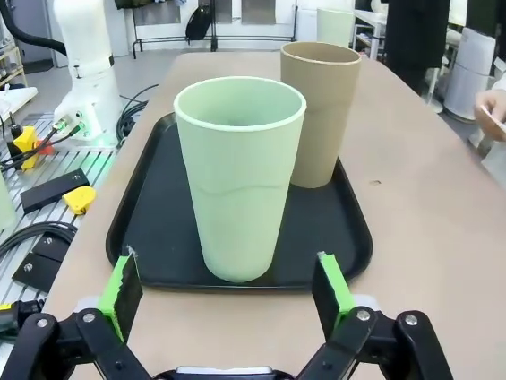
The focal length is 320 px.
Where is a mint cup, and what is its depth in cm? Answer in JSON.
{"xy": [226, 142], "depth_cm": 18.1}
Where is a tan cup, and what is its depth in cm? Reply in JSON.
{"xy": [321, 70], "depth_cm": 28.3}
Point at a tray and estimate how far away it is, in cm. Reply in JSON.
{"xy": [154, 219], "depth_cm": 34.6}
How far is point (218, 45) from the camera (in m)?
3.879
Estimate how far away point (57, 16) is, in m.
0.554
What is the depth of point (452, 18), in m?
2.231
